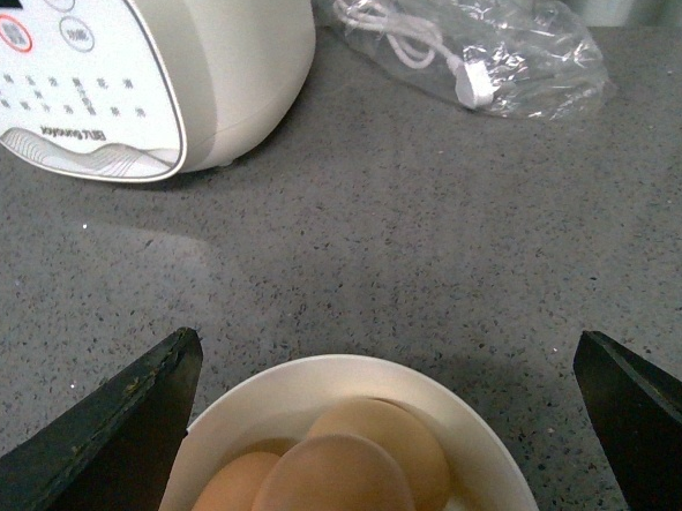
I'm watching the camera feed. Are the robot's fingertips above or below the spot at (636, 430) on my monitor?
above
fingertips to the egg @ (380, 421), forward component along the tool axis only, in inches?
roughly 1.0 inches
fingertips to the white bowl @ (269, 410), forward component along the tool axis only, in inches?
roughly 1.4 inches
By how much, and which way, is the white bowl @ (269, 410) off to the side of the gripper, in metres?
left: 0.035 metres
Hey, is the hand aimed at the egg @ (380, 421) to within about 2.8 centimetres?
no
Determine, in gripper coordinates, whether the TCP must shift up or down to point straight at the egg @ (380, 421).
down
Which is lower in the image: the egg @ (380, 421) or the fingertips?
the egg @ (380, 421)
